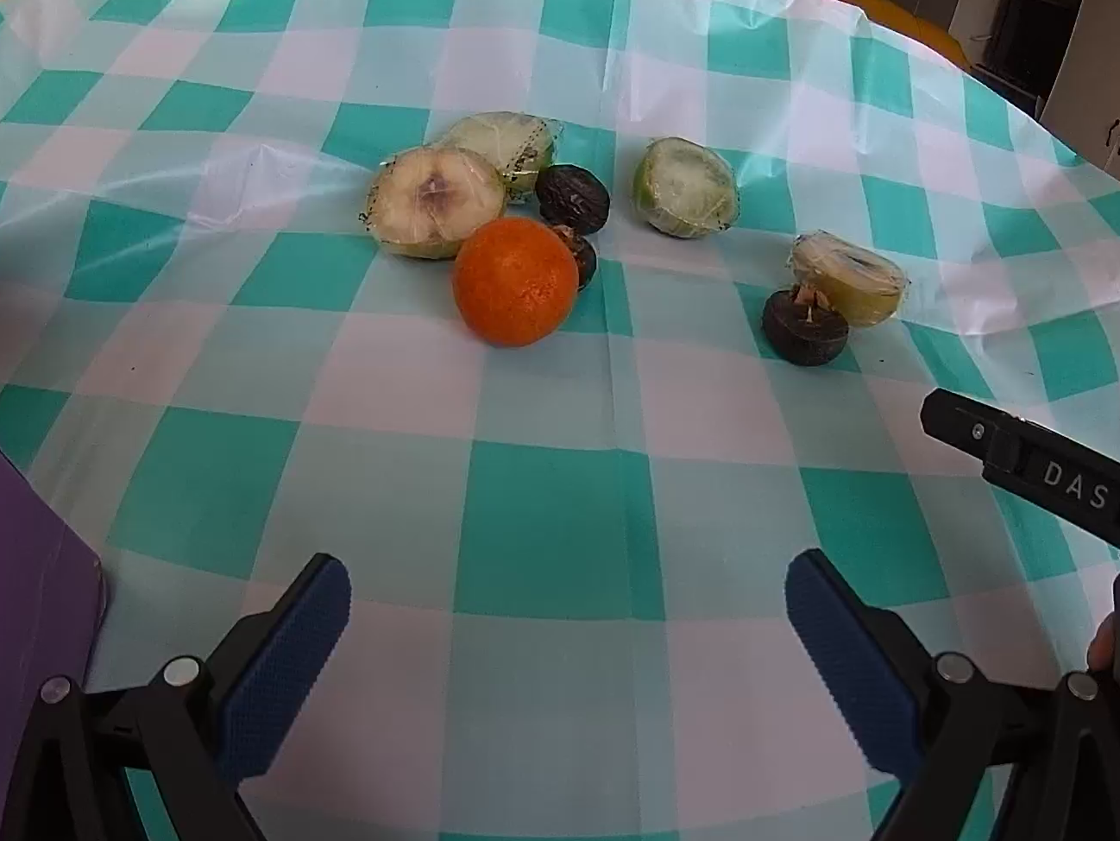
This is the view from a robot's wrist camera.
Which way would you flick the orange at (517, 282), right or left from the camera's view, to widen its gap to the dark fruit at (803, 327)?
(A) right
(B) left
B
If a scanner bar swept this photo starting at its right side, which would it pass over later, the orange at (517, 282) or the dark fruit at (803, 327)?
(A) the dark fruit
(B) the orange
B
